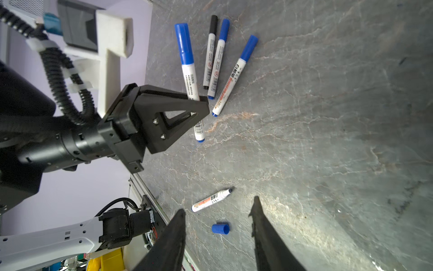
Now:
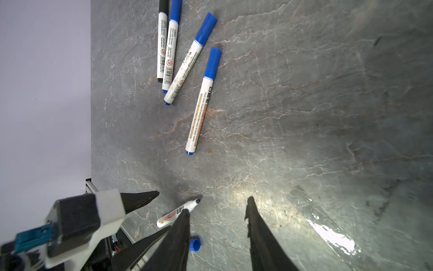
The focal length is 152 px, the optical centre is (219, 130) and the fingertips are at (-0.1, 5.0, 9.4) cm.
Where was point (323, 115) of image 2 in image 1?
[350, 121]
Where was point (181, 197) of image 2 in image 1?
[215, 187]
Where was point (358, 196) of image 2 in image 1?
[380, 194]
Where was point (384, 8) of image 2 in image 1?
[409, 34]
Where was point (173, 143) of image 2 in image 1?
[212, 140]
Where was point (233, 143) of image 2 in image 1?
[265, 142]
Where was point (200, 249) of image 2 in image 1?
[229, 234]
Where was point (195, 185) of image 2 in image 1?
[228, 177]
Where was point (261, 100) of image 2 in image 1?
[293, 107]
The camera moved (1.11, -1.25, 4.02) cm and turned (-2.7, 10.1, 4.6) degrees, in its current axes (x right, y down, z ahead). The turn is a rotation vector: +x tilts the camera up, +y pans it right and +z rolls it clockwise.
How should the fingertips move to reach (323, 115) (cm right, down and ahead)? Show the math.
In image 1: (350, 121)
Lens distortion: small
Corrected for the turn = (350, 121) rotated by (2.7, -10.1, -4.6) degrees = (308, 107)
Disparity in x = 308 - 323 = -15 px
Pixels from centre = 308 - 219 = 89 px
Depth = (focal length * move right - pixels from centre * move ahead) / disparity = (152 * 1.11 - 89 * 4.02) / (-15) = (168.72 - 357.78) / (-15) = -189.06 / (-15) = 12.6 cm
Right of the camera = (x - centre x) * depth / focal length = (323 - 219) * 12.6 / 152 = 8.6 cm
Down from the camera = (y - centre y) * depth / focal length = (115 - 130) * 12.6 / 152 = -1.2 cm
Offset = (right, down, depth) - fingertips = (8.6, -1.2, 12.6) - (-0.1, 5.0, 9.4) = (8.7, -6.2, 3.2) cm
Between the fingers? no
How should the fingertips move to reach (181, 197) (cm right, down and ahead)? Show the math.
In image 1: (215, 187)
Lens distortion: small
Corrected for the turn = (215, 187) rotated by (2.7, -10.1, -4.6) degrees = (192, 181)
Disparity in y = 181 - 197 = -16 px
Pixels from centre = 181 - 130 = 51 px
Depth = (focal length * move down - pixels from centre * move ahead) / disparity = (152 * (-1.25) - 51 * 4.02) / (-16) = (-190 - 205.02) / (-16) = -395.02 / (-16) = 24.7 cm
Right of the camera ~ -6.1 cm
Down from the camera ~ 10.2 cm
Offset = (right, down, depth) - fingertips = (-6.1, 10.2, 24.7) - (-0.1, 5.0, 9.4) = (-6.0, 5.2, 15.3) cm
Between the fingers? no
